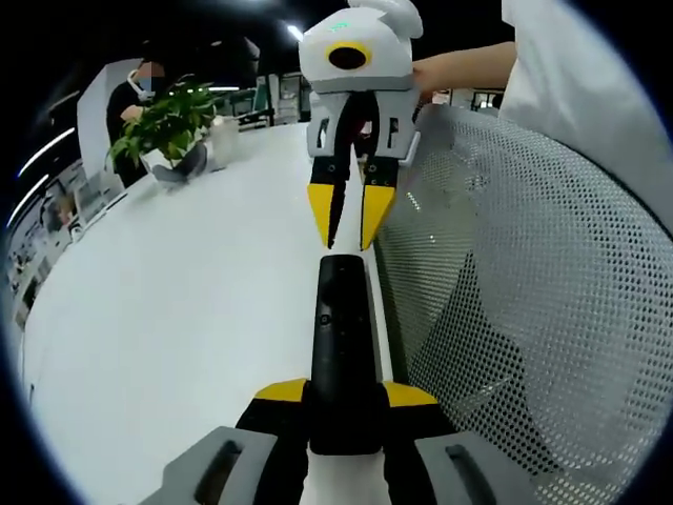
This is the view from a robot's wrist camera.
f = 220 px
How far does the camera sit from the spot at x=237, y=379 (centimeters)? Approximately 12.4 cm
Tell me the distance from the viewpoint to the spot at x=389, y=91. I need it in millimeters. Approximately 124 mm
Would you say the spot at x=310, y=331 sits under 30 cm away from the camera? Yep
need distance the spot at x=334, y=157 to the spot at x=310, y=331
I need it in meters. Approximately 0.128 m
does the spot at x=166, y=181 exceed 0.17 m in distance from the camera Yep
